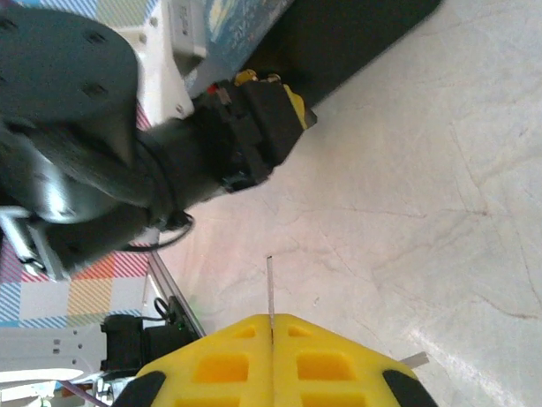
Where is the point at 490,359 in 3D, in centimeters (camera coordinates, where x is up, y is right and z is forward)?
(-8.2, 11.6, 18.3)

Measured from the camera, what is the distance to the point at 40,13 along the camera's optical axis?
0.119 metres

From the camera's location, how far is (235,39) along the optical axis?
27.6cm

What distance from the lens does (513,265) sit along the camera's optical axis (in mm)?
176

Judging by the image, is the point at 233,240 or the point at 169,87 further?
the point at 233,240

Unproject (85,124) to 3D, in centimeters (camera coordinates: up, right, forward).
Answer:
(2.4, -5.8, 10.6)

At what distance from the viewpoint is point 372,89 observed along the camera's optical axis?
10.39 inches

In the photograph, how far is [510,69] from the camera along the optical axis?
18.3 cm

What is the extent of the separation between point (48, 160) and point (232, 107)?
0.367ft

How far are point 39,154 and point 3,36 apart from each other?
4.0 cm

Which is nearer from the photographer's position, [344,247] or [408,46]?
[408,46]

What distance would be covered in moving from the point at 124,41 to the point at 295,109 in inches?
5.19

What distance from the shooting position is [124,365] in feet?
1.518

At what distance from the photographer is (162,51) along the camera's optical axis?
211 millimetres

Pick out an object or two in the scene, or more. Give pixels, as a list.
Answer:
- key [270, 285]

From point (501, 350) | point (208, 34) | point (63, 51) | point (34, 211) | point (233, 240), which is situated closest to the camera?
point (63, 51)

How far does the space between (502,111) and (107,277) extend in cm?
80.7

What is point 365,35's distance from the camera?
9.19 inches
